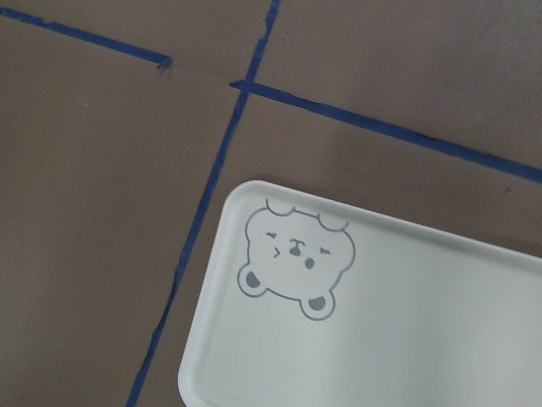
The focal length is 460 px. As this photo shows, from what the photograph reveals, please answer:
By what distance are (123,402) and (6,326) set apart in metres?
0.171

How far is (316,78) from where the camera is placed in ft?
1.366

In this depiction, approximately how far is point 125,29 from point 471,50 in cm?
34.2

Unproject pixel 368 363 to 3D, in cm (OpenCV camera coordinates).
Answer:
(8.2, 13.5, 38.3)

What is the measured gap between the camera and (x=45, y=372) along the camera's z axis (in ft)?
1.613

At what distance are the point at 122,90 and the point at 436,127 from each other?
12.44 inches

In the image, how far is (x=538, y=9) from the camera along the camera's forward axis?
362 millimetres

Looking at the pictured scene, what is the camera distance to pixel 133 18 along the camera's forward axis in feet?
1.590

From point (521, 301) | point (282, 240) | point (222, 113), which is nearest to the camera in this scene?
point (521, 301)

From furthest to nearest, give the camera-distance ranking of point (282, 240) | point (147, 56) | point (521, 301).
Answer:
point (147, 56)
point (282, 240)
point (521, 301)

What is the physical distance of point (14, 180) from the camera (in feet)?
1.716

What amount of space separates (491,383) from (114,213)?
1.246 ft

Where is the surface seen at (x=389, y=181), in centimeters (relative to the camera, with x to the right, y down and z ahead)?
(10.1, -1.8, 38.9)

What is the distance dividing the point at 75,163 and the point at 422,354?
0.394 m

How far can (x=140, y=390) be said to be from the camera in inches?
17.81

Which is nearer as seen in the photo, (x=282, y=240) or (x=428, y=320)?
(x=428, y=320)

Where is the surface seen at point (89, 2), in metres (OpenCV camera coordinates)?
(-0.198, -0.220, 0.504)

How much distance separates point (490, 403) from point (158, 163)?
0.362 m

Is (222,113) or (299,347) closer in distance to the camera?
(299,347)

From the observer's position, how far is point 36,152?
20.28 inches

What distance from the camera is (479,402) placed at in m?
0.354

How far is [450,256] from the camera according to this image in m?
0.368

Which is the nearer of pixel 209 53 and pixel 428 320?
pixel 428 320
